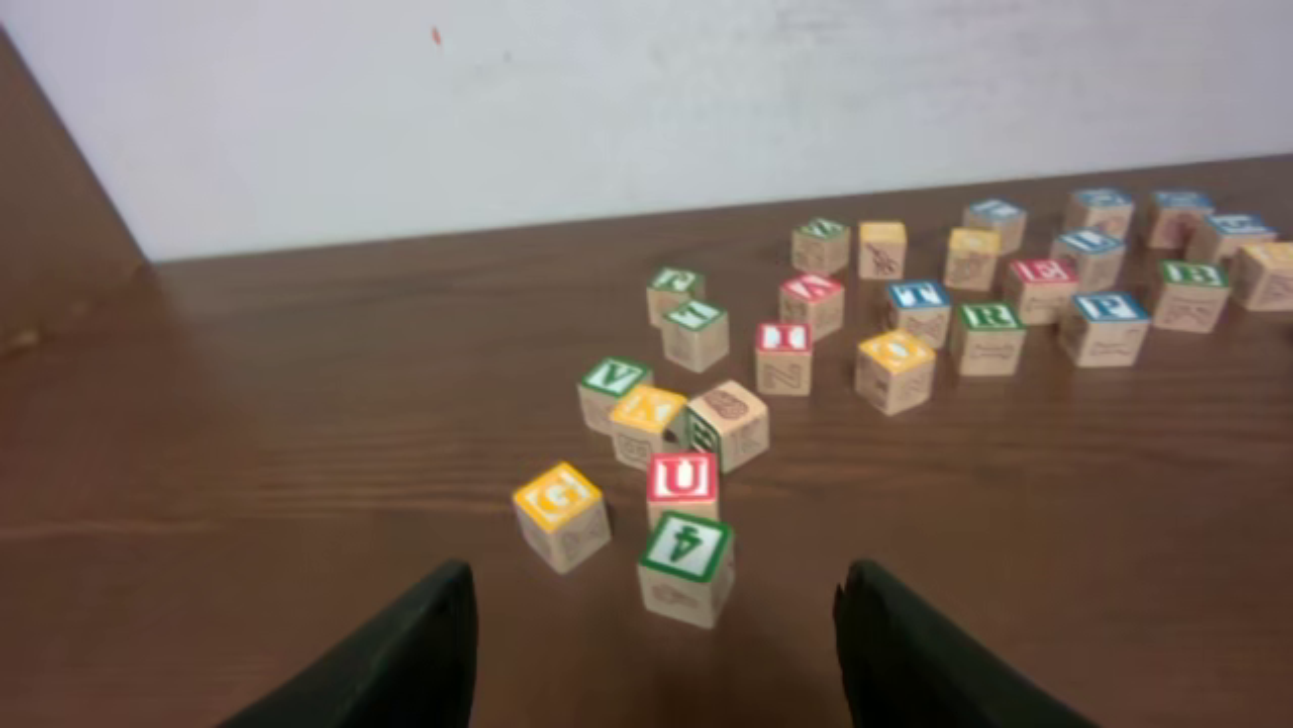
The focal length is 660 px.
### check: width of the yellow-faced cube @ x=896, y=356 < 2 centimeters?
no

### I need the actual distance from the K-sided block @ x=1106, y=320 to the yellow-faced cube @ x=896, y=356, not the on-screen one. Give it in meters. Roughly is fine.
Straight-line distance, the K-sided block @ x=1106, y=320 to the yellow-faced cube @ x=896, y=356: 0.12 meters.

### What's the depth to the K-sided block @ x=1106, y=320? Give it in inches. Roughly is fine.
In this image, the depth of the K-sided block @ x=1106, y=320 is roughly 14 inches.

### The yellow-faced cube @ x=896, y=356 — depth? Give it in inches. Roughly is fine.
The depth of the yellow-faced cube @ x=896, y=356 is 13 inches.

